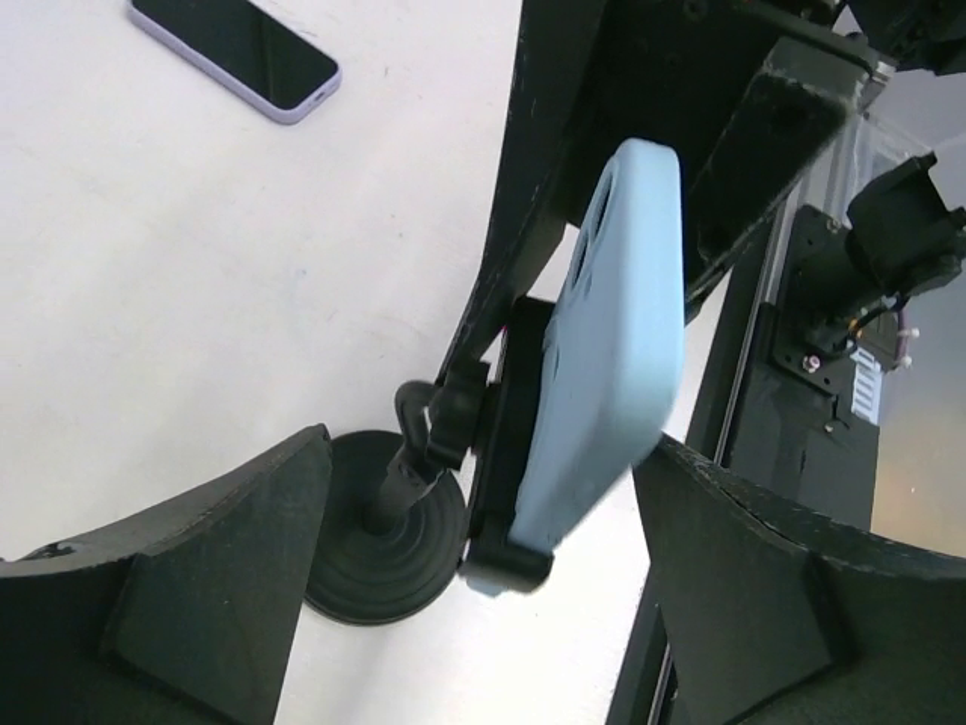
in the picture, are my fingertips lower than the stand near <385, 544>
No.
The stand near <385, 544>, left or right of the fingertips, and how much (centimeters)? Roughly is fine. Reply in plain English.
Lining my fingers up with the stand near <385, 544> takes a sideways move of 6 centimeters left.
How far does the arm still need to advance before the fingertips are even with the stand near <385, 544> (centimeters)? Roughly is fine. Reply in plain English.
For the fingertips to be even with the stand near <385, 544>, the arm must advance 6 centimeters.
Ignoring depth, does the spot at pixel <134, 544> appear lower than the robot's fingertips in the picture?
Yes.
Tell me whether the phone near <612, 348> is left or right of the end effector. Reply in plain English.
The phone near <612, 348> lies to the gripper's right.
